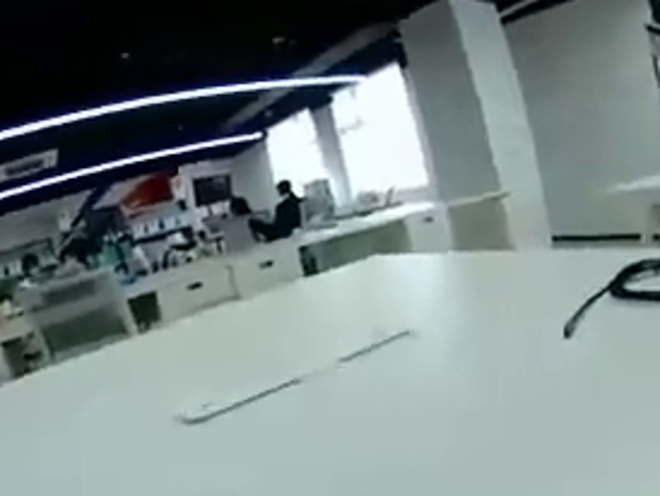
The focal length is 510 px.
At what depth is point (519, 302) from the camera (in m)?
0.62

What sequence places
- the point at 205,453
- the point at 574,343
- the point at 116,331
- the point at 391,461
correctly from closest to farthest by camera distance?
the point at 391,461
the point at 205,453
the point at 574,343
the point at 116,331

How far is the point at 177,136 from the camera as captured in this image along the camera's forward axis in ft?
20.63

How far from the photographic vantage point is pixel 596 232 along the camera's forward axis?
4738 millimetres

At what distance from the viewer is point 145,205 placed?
594.2cm

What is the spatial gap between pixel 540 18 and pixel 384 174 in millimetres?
2668

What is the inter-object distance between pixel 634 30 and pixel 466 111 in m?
1.97

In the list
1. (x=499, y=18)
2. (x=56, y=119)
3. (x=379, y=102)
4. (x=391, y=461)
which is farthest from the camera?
(x=379, y=102)

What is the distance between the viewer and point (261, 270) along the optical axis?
272.7cm

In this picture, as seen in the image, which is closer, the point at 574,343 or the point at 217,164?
the point at 574,343

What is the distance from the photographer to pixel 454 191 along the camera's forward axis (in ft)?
16.03

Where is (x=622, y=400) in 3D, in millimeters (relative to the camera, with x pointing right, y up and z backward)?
(211, -101, -306)

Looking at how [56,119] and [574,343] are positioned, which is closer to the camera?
[574,343]

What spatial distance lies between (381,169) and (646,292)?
5741 mm

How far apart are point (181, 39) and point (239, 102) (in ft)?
6.51

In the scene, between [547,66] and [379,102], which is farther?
[379,102]

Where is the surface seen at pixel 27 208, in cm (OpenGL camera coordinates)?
(-378.2, 62.5, -559.0)

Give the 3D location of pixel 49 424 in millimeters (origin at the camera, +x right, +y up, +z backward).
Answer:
(-356, -214, -541)

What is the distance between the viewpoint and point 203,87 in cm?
526.1

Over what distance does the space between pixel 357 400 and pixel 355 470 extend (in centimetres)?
11.9

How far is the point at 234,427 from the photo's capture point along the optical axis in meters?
0.43

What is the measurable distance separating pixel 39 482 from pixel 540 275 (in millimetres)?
712

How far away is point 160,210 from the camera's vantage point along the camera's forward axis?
235.78 inches
